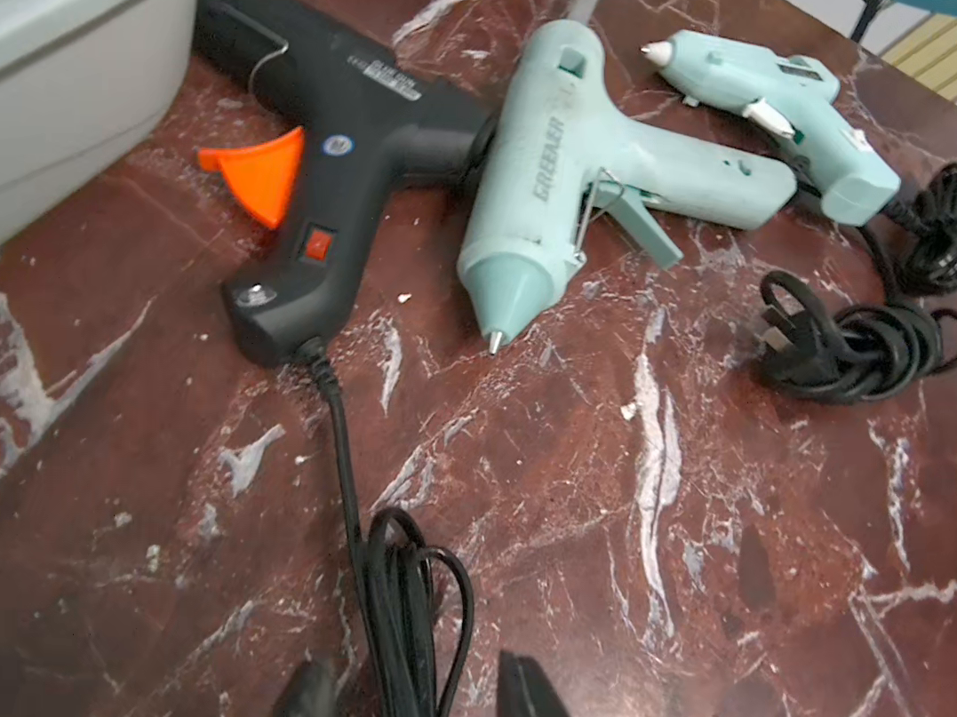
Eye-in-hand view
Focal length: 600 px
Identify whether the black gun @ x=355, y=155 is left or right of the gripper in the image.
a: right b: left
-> b
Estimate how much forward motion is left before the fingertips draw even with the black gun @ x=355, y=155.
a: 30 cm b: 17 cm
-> b
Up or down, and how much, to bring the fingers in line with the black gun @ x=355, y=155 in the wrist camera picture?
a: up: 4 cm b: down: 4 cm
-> a
